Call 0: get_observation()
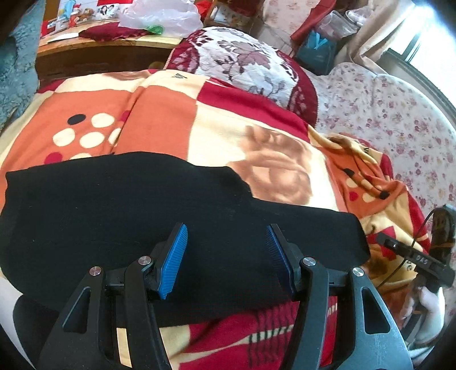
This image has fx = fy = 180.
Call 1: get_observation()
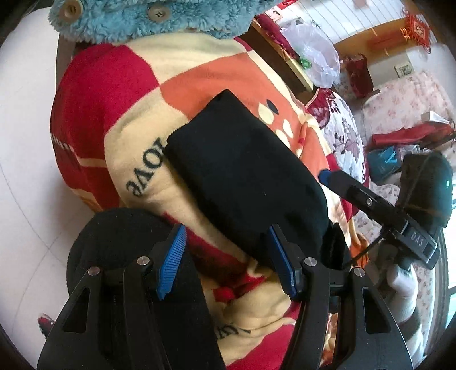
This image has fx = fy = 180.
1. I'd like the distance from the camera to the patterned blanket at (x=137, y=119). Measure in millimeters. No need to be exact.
120 mm
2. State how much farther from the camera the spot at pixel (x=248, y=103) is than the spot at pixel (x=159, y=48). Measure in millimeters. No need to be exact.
94 mm
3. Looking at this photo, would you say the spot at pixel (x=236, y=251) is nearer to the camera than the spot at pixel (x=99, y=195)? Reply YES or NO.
YES
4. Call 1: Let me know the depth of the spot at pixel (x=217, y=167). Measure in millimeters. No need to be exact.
139 mm
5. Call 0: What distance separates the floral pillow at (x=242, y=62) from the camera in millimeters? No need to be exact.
413 mm
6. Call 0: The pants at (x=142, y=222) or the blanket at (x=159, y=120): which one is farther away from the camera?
The blanket
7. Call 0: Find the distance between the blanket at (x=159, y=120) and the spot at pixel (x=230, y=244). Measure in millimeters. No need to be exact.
185 mm
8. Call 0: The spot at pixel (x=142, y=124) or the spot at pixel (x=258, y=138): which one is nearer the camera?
The spot at pixel (x=142, y=124)
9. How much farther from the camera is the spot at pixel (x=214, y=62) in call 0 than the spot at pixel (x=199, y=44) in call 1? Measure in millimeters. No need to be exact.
218 mm
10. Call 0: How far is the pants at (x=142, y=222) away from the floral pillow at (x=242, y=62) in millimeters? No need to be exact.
494 mm
